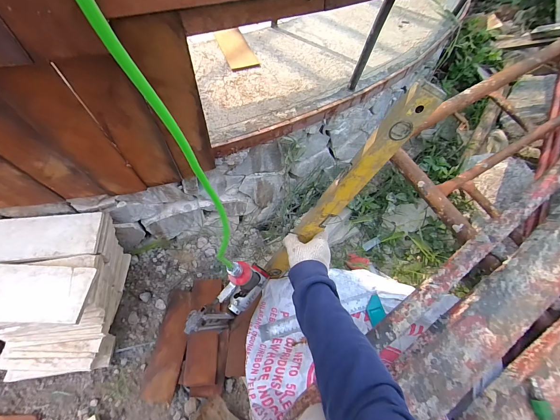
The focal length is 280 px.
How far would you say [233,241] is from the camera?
34.86 inches

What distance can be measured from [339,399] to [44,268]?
22.68 inches

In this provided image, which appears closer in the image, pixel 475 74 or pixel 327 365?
pixel 327 365

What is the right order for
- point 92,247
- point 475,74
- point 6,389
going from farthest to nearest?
point 475,74, point 6,389, point 92,247

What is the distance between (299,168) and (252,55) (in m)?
0.344

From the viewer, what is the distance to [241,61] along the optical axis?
2.498 feet

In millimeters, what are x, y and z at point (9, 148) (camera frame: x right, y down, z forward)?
(-411, -94, 433)

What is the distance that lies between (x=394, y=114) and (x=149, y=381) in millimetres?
774

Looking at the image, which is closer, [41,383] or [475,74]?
[41,383]

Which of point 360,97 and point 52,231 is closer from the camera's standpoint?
point 52,231

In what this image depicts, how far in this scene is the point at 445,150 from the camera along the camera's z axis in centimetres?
105.8

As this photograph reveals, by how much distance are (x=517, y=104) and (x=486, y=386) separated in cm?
109.0

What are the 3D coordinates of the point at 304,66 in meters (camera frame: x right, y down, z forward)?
(0.068, -0.400, 0.765)

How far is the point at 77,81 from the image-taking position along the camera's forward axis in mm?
350

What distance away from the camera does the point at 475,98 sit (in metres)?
0.782

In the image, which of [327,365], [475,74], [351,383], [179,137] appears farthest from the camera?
[475,74]

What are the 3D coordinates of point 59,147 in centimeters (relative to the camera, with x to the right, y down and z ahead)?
(-35.4, -10.1, 45.5)

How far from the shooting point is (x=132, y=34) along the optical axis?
1.043 ft

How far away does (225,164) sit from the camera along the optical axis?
65.8 centimetres

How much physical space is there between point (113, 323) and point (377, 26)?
0.933 meters

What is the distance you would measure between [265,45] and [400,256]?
0.758 metres

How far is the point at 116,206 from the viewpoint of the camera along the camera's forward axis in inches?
25.98

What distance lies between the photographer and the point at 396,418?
330mm
